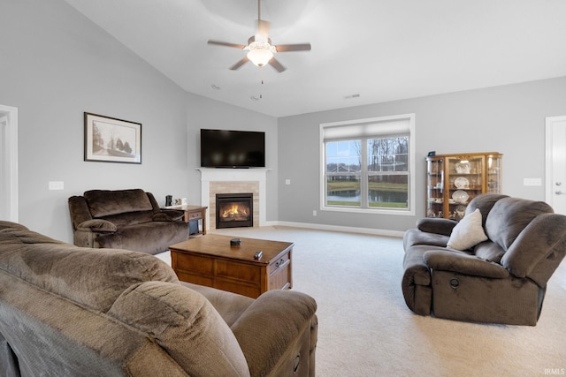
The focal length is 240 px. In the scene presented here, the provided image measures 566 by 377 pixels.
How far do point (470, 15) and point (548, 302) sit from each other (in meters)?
3.04

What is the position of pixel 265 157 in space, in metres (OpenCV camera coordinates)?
(-0.43, -0.78, 6.13)

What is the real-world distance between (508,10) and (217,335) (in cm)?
398

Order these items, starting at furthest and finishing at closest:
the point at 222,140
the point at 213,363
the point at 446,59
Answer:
the point at 222,140 > the point at 446,59 > the point at 213,363

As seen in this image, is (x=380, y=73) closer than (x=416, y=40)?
No

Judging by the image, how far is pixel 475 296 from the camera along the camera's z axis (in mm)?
1881

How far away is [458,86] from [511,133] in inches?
46.4

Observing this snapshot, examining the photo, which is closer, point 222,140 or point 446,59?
point 446,59

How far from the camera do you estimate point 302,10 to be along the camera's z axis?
2773 millimetres

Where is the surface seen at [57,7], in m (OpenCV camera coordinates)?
(-3.04, -2.44, 3.28)

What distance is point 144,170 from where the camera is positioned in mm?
4516

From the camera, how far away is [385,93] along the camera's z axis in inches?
180

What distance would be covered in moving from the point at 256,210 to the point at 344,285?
3.67 m

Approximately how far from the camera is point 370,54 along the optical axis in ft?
11.3

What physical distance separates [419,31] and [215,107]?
13.9 feet

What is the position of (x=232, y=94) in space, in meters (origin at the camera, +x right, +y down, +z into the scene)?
(-1.08, -2.00, 5.17)

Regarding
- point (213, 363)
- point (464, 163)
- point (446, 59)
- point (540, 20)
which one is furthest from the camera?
point (464, 163)

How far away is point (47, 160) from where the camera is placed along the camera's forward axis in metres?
3.21

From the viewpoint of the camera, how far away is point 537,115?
156 inches

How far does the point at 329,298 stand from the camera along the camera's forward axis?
2.36m

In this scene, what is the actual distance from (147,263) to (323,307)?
201cm

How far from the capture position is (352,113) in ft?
17.4

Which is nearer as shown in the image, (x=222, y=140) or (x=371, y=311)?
(x=371, y=311)
